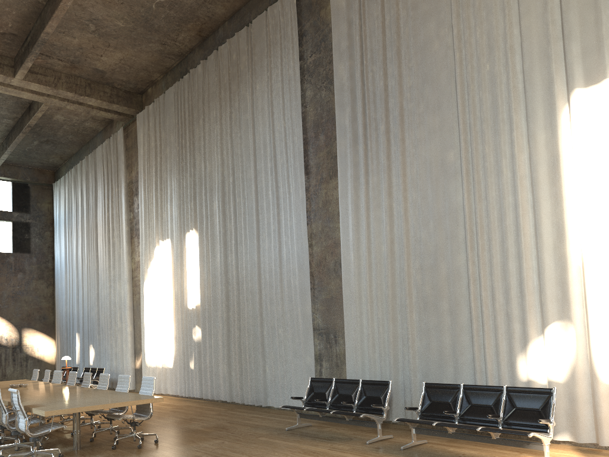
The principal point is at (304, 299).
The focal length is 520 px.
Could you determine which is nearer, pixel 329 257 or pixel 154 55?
pixel 329 257

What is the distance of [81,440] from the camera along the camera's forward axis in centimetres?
865

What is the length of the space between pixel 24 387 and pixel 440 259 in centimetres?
853

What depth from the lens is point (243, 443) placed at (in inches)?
305

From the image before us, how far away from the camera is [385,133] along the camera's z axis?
8776 mm

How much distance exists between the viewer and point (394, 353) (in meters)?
8.59

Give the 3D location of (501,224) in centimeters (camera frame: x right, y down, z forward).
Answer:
(273, -104, 725)

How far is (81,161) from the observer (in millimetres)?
20165

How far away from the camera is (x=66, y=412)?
668cm

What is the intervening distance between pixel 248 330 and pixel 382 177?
4713 mm

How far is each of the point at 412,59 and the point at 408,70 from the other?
0.17m

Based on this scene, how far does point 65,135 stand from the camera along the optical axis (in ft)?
63.9

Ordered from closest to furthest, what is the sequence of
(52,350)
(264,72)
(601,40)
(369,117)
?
(601,40), (369,117), (264,72), (52,350)

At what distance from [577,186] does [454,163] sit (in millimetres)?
1886

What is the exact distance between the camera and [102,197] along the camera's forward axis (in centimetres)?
1854

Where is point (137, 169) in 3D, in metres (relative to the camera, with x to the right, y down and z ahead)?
(-5.33, -4.13, 16.71)

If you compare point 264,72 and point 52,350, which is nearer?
point 264,72

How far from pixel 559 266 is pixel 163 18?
36.1ft

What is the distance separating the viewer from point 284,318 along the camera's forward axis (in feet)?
35.4

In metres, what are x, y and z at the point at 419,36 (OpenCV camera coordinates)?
(1.83, -4.18, 8.32)

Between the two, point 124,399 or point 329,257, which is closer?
point 124,399

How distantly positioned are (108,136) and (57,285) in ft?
24.1

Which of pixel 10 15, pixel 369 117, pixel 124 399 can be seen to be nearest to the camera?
pixel 124 399
